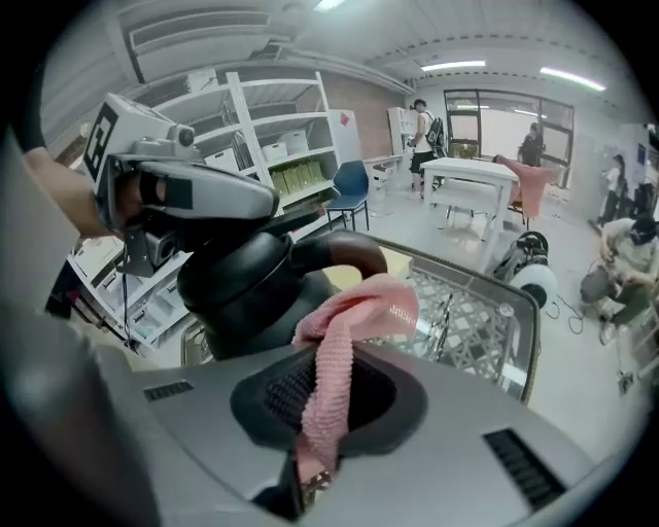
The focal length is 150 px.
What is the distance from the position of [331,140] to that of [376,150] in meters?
1.944

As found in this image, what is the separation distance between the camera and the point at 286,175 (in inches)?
65.59

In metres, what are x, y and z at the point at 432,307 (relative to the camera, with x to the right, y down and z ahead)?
(0.188, 0.083, 0.260)

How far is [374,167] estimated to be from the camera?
2378mm

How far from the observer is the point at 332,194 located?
2113mm

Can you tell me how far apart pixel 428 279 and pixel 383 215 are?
204.4 cm

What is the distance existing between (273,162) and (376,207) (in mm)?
1751

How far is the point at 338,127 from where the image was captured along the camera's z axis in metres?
1.581

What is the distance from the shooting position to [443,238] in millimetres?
1460

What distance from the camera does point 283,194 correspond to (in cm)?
177.3

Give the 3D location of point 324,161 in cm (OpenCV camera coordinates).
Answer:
(-12.4, -137.2, 184.4)

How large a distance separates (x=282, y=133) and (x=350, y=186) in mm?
1217

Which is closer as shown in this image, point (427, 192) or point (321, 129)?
point (427, 192)

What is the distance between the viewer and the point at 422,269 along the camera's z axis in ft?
1.103

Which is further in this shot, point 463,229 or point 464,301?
point 463,229

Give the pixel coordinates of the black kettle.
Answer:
(242, 293)

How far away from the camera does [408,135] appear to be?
2987 millimetres

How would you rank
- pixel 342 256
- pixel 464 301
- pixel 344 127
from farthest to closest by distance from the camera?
pixel 344 127
pixel 464 301
pixel 342 256
